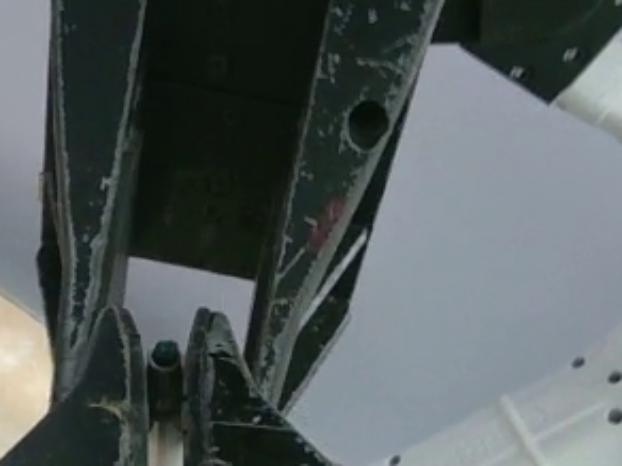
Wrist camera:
the spot at column 260, row 179 camera range (millimetres)	213
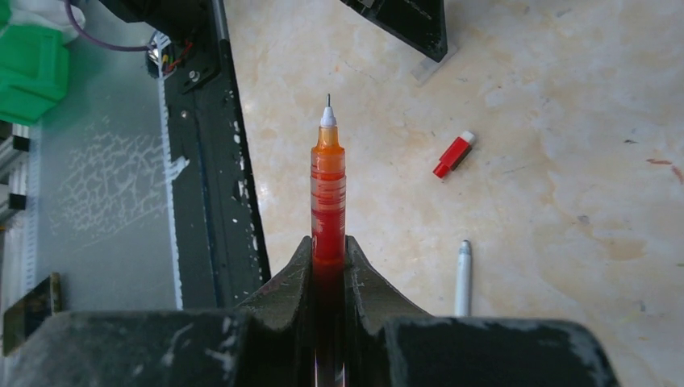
the spot at column 527, row 264 camera range (millimetres)	240
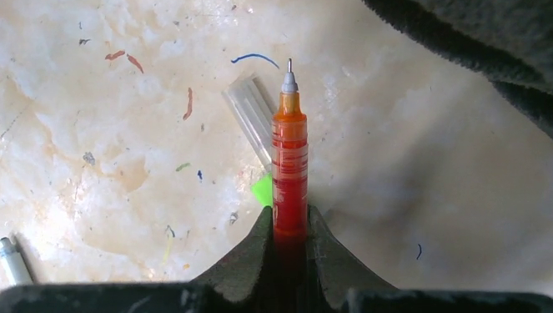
the spot at column 106, row 276 camera range (millimetres)	198
